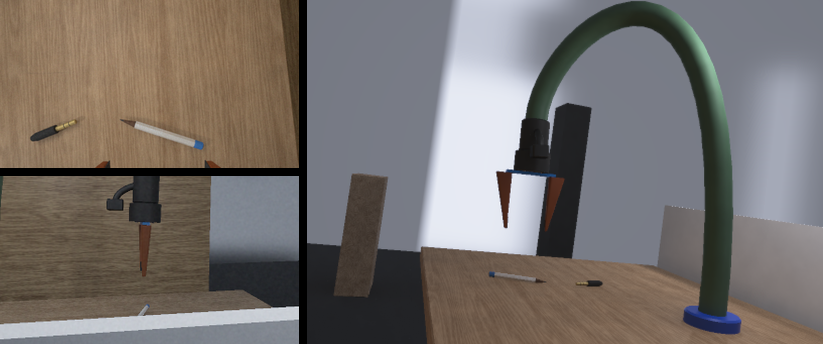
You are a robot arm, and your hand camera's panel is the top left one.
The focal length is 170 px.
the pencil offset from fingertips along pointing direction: 9 centimeters.
